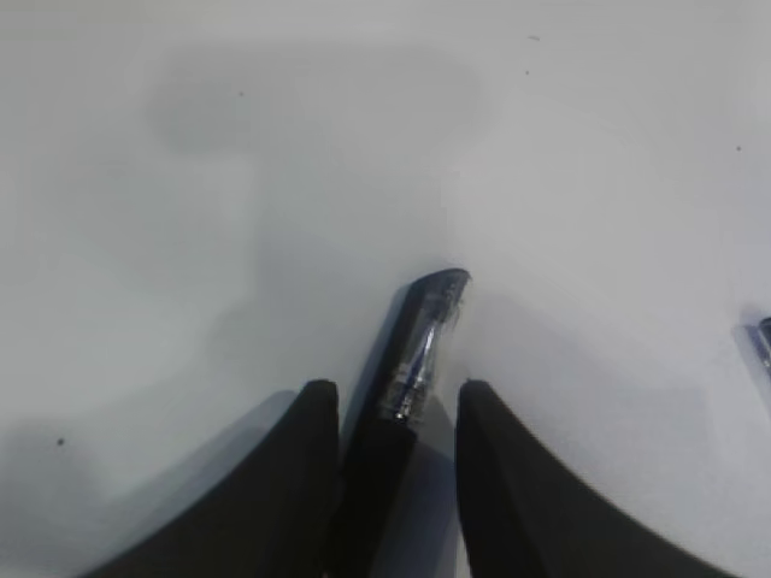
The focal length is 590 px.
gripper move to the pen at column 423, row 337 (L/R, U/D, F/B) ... Right: 6 mm, then up: 13 mm, then forward: 13 mm.
